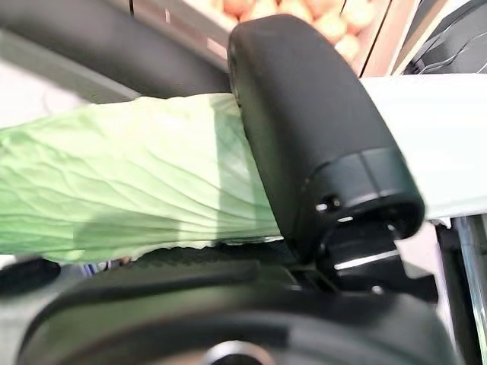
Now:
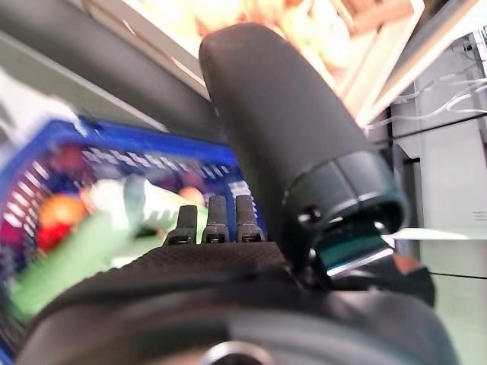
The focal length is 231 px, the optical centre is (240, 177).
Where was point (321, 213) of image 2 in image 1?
on the gripper
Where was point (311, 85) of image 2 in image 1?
on the gripper
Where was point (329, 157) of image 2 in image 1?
on the gripper
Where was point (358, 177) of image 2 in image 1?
on the gripper
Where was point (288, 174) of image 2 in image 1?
on the gripper
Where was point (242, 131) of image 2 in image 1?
on the gripper
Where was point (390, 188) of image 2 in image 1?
on the gripper
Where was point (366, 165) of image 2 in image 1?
on the gripper
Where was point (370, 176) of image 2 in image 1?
on the gripper
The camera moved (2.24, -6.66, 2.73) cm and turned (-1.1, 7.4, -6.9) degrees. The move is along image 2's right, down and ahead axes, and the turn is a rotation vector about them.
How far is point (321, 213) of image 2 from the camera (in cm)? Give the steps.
Match in image 1: it moves with the camera, so can't triangulate
Estimated depth ~ 4.9 cm
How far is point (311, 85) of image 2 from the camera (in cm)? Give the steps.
Match in image 1: it moves with the camera, so can't triangulate
Estimated depth ~ 6.2 cm
